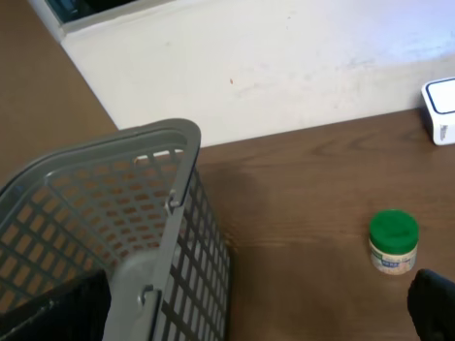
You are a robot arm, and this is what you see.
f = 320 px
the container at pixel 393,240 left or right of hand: right
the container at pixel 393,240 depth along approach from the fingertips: 279 millimetres
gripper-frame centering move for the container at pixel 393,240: right: 190 millimetres, down: 200 millimetres
